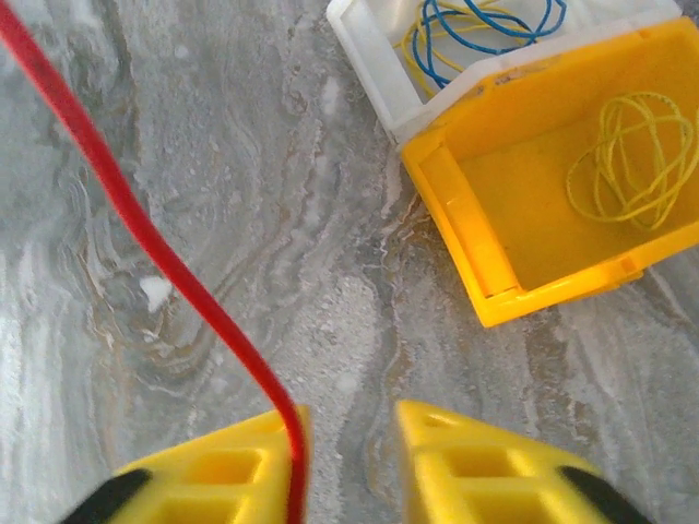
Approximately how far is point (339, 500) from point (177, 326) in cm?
13.4

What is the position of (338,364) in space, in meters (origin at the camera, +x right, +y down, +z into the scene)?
(-0.008, 0.060, 0.252)

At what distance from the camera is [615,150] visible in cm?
27.0

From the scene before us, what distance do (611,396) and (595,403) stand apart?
11 millimetres

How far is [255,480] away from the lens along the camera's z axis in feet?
0.20

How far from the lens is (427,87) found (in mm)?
294

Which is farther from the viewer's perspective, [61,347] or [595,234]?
[595,234]

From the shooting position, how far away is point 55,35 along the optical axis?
0.31 metres

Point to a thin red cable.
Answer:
[165, 254]

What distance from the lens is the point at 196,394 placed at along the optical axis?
0.24 m

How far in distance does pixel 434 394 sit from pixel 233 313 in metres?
0.13

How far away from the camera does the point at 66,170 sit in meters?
0.28

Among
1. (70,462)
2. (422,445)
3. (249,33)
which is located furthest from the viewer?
(249,33)

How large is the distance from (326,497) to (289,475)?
7.22 inches

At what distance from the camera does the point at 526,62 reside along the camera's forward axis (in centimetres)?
23.1

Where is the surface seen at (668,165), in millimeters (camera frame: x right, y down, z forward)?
(174, -53, 231)

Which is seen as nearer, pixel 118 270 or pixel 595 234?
pixel 118 270

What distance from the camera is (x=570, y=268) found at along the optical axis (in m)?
0.28
